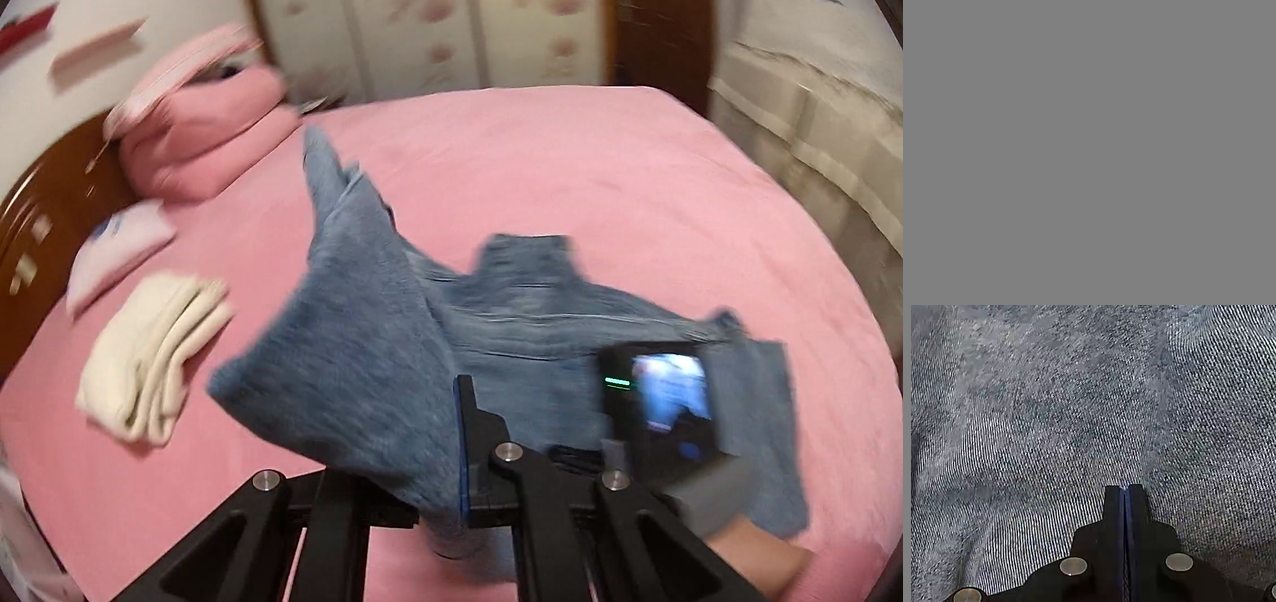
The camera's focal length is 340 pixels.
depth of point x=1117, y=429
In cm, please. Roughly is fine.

About 13 centimetres

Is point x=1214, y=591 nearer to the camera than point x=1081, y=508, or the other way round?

Point x=1214, y=591

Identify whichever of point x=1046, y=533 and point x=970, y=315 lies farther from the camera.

Point x=970, y=315

